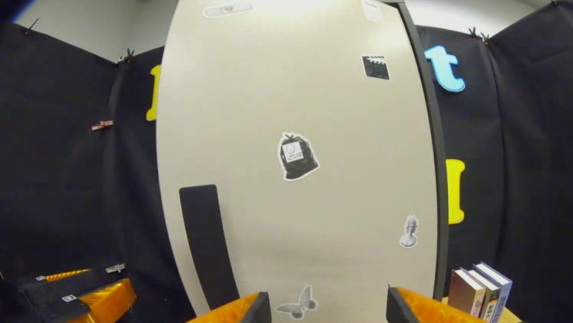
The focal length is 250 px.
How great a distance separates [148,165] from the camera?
819mm

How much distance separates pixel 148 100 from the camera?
2.873 ft

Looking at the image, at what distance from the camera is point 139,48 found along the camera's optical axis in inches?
37.69

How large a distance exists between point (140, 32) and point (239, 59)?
1219 millimetres

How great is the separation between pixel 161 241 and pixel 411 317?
0.892 metres

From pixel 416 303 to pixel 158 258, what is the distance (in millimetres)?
916

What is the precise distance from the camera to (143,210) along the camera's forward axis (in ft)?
2.574

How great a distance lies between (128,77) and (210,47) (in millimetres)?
948

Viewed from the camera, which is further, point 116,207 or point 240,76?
point 116,207

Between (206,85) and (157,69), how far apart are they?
2.983ft

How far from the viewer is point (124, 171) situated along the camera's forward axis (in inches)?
31.49

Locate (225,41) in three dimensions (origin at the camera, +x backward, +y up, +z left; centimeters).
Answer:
(-24.4, 15.3, 7.2)

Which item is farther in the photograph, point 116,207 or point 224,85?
point 116,207

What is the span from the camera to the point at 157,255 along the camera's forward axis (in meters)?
0.766

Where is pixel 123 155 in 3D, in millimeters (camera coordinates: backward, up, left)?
(-811, 41, 635)

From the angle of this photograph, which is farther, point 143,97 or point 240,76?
point 143,97

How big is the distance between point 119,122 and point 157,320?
917 mm

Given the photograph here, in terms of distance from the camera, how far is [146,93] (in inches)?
34.69

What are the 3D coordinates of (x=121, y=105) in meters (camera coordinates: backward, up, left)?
(-0.852, 0.278, 0.698)

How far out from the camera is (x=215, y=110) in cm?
23.8

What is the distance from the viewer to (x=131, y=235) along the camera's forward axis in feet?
2.505
